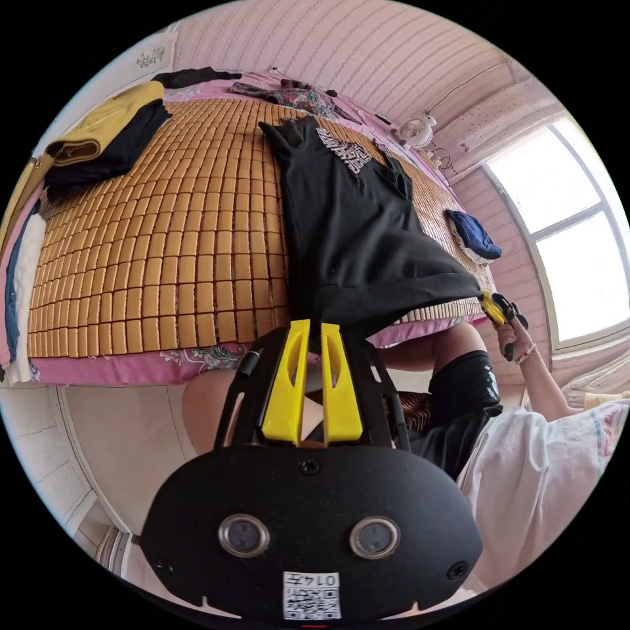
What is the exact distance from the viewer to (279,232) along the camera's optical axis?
11.47 inches

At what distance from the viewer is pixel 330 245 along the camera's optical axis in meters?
0.325

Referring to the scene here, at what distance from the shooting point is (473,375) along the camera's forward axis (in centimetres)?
38.0

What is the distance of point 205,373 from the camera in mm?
228

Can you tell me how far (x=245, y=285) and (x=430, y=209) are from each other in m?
0.867

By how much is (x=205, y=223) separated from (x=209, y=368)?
8.86 inches

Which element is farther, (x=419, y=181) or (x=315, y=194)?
(x=419, y=181)

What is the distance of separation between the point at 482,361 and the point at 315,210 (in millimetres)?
583

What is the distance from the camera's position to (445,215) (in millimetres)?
750

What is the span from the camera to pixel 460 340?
1.635 ft

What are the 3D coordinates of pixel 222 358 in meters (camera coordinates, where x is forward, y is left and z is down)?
(0.237, 0.133, 0.052)

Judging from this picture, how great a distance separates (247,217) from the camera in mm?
271

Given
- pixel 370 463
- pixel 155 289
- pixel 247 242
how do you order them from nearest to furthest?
pixel 370 463, pixel 155 289, pixel 247 242

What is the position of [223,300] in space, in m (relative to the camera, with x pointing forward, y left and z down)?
(0.231, 0.127, -0.029)

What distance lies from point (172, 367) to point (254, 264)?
7.57 inches

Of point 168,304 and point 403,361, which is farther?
point 403,361

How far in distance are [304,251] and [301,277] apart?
0.191 feet

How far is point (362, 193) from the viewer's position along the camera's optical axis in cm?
42.4

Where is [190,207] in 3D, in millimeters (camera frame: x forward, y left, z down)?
(231, 212, -190)

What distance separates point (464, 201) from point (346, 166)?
6.677 ft

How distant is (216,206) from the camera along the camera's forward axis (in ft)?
0.822

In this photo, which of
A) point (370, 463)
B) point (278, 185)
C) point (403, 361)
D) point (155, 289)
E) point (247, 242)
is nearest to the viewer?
point (370, 463)
